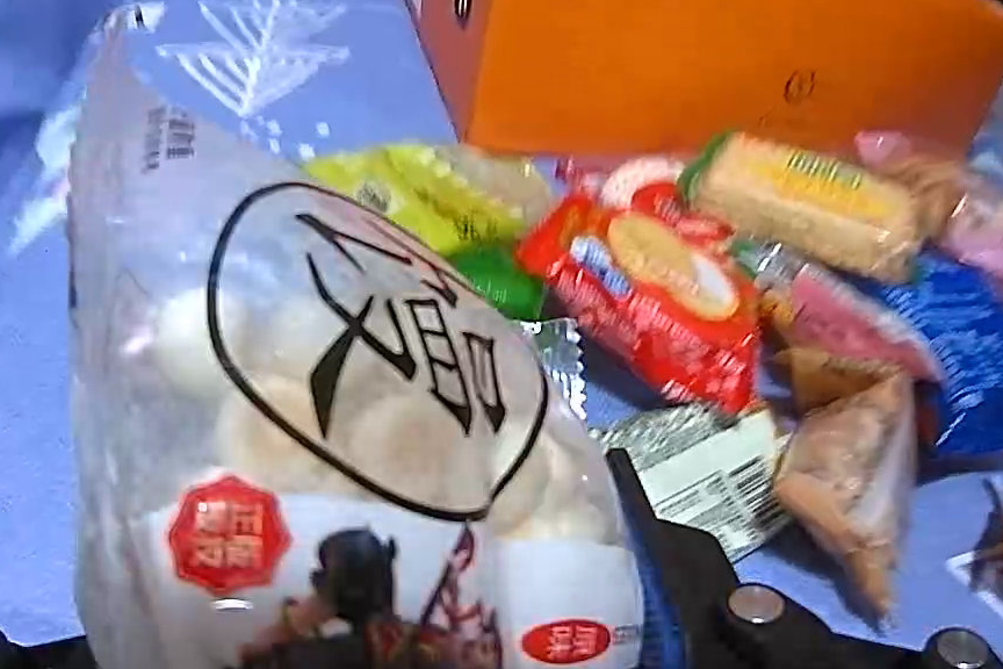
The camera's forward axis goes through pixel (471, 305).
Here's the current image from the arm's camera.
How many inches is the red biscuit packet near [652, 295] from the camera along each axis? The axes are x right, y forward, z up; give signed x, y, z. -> (2.1, 7.9, 0.0)
